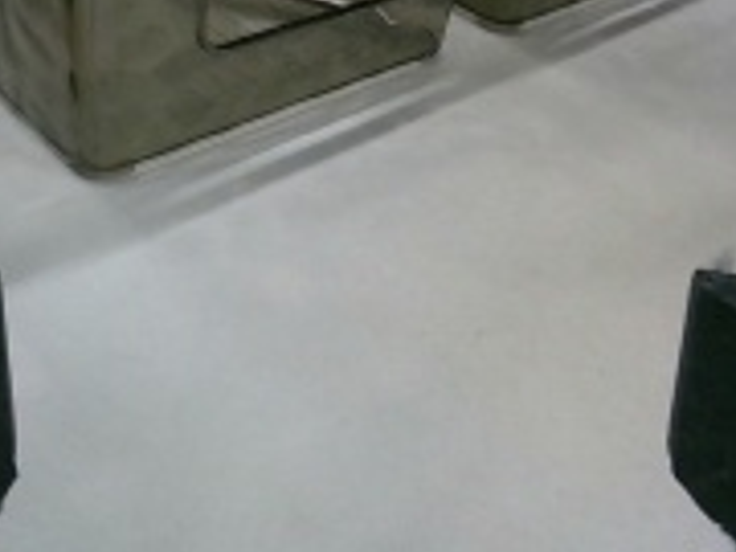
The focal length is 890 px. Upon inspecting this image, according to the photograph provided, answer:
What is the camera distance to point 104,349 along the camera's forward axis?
0.650 feet

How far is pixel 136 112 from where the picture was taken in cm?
23.2

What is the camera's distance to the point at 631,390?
0.719 feet

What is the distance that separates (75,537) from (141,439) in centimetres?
2.5

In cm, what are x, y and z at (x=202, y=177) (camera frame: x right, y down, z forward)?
(-4.8, -2.8, 25.0)

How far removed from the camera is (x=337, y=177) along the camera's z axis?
26.2 centimetres

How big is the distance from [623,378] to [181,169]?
0.131 m

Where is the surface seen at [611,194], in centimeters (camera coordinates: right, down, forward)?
(7.3, -2.5, 28.0)

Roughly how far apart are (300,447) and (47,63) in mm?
124

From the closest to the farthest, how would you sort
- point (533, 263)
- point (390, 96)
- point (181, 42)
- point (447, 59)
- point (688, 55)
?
point (181, 42)
point (533, 263)
point (390, 96)
point (447, 59)
point (688, 55)

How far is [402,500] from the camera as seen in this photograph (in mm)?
184

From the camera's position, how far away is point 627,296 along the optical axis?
0.245 metres

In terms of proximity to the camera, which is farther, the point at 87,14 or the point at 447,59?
the point at 447,59

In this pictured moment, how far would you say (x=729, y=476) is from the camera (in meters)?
0.090

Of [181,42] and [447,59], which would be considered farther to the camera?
[447,59]

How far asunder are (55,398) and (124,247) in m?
0.051

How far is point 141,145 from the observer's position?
241 mm

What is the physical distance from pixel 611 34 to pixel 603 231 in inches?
5.32

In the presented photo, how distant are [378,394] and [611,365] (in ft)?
0.199

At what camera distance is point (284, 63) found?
0.264 meters

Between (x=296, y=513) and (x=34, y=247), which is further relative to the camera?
(x=34, y=247)

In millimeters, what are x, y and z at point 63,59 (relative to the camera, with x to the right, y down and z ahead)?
(-78, -56, 219)

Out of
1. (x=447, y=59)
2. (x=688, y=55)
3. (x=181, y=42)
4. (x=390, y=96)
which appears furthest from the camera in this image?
(x=688, y=55)
